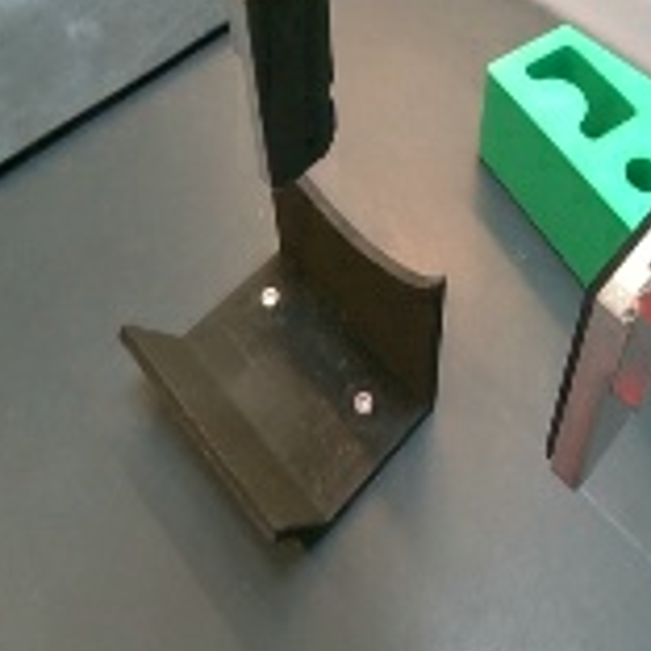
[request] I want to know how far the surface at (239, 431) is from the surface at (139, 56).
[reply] 256 millimetres
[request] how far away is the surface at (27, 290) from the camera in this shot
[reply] 400 millimetres
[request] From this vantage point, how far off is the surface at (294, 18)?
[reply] 162 millimetres
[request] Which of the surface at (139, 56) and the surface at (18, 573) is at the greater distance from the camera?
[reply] The surface at (139, 56)
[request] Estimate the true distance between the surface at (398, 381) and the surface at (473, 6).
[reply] 284 millimetres
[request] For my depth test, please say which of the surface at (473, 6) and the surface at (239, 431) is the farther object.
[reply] The surface at (473, 6)
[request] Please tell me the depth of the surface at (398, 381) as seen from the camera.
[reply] 339 millimetres
